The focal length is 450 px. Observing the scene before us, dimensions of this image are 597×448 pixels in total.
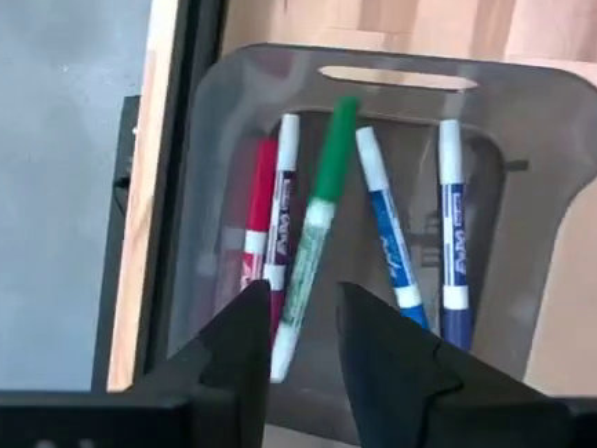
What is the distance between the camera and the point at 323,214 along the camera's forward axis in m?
0.220

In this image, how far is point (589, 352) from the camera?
21.4cm

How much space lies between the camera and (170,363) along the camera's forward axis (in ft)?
0.208

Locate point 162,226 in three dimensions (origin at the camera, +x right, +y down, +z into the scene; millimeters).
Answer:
(-74, 1, 236)

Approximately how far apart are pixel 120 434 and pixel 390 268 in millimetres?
191

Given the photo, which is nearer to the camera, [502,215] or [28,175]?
[502,215]

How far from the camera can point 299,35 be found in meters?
0.226

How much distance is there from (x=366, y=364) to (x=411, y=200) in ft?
0.485

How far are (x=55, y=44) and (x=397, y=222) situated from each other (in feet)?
4.376

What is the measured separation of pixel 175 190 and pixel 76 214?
115.9 centimetres

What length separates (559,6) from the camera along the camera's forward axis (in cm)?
20.5

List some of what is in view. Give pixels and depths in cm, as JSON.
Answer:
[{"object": "bin", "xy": [543, 113], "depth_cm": 21.0}, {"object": "green-capped white marker", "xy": [312, 237], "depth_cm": 22.2}]

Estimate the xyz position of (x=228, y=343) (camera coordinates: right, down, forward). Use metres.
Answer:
(-0.011, 0.019, 0.070)

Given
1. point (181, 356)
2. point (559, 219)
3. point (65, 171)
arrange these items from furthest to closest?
point (65, 171)
point (559, 219)
point (181, 356)

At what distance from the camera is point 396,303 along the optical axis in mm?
222

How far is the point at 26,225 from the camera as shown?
128.1 cm

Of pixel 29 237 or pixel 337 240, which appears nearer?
pixel 337 240

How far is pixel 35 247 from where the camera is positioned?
4.198ft
